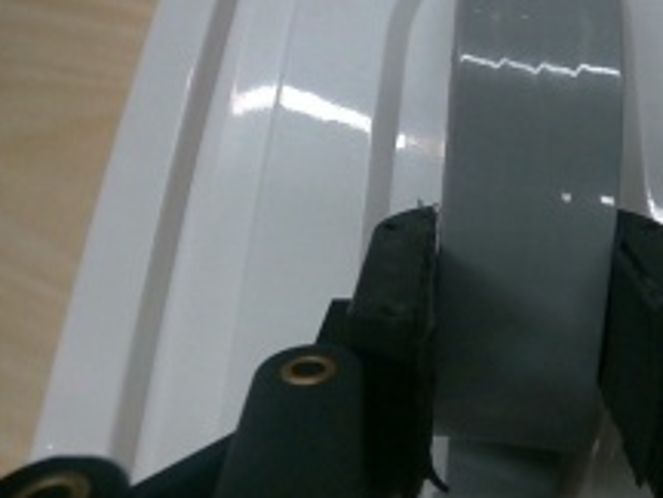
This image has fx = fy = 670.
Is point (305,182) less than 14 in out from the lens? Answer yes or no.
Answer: Yes
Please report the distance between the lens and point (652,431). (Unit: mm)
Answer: 70 mm
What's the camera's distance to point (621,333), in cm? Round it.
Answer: 8 cm
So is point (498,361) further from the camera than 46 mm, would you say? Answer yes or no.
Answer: Yes
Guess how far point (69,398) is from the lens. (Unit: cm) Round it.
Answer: 15 cm
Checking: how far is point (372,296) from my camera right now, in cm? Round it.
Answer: 8 cm
